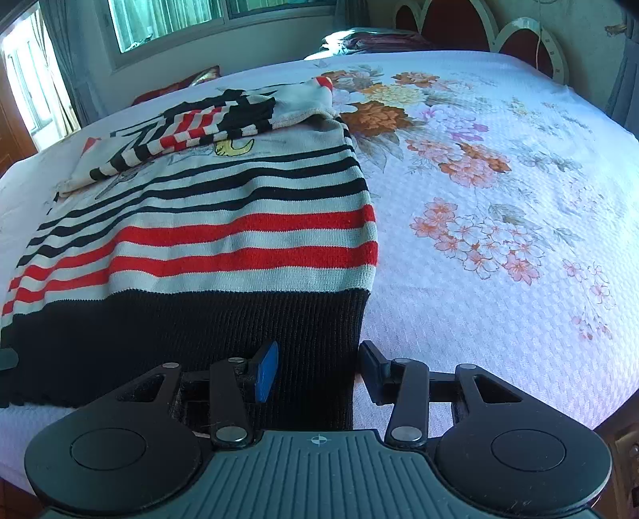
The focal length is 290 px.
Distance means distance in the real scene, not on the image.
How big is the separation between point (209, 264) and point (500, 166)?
0.988 ft

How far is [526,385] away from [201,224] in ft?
0.846

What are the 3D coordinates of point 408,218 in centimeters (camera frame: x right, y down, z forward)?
(7.1, -4.5, 22.1)

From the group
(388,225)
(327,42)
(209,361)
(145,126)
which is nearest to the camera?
(209,361)

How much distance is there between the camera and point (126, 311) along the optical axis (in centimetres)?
17.9

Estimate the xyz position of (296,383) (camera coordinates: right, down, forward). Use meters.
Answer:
(-0.010, 0.050, 0.131)

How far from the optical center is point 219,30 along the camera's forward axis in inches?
54.96

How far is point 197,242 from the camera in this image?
22.2 cm

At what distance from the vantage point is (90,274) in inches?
8.36

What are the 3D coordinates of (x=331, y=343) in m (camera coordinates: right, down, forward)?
(0.007, 0.035, 0.150)

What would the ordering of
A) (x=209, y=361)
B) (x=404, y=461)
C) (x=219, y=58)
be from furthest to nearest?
(x=219, y=58), (x=209, y=361), (x=404, y=461)

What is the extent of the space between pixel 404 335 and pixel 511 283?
90 mm

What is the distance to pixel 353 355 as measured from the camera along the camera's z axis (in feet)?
0.451

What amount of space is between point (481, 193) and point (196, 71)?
209.1 cm

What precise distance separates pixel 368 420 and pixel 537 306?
137 millimetres

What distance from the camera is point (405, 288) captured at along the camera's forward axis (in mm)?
180

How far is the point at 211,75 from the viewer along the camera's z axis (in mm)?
1389

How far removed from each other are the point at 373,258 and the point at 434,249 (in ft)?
0.157

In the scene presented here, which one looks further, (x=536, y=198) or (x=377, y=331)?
(x=536, y=198)

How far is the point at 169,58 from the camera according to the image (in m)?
1.425

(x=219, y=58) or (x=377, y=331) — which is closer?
(x=377, y=331)

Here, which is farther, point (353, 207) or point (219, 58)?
point (219, 58)

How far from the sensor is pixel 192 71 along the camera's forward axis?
1534 mm
